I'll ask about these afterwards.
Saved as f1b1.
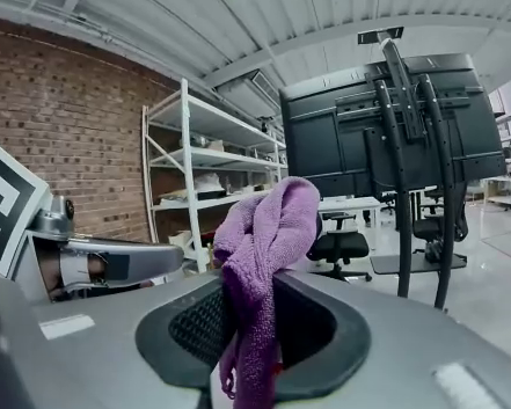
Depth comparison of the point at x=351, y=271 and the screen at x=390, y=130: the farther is the point at x=351, y=271.
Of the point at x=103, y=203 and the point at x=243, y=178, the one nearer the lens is the point at x=103, y=203.
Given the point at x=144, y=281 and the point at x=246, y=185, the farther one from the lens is the point at x=246, y=185.
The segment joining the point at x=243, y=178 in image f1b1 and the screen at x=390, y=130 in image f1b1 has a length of 2.6m.
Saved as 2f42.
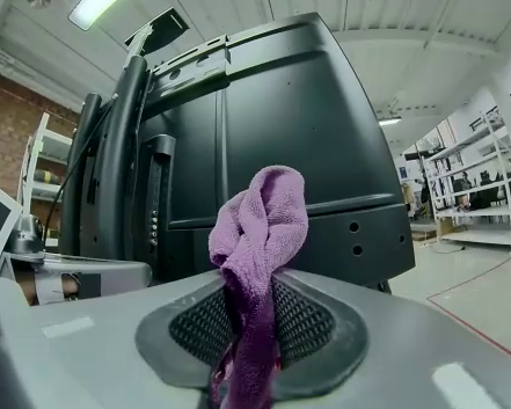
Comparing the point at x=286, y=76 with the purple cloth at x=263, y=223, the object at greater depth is the point at x=286, y=76.
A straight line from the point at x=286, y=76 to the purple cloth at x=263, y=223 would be 0.3m long.
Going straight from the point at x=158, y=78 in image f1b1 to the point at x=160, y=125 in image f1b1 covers 0.6m.
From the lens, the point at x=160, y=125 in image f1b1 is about 1.5m away.
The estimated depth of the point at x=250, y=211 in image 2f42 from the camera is 0.1m.
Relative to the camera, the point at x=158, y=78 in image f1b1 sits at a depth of 1.5m.
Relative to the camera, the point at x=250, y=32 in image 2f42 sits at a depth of 0.4m.
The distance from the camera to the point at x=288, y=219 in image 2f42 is 0.1m.
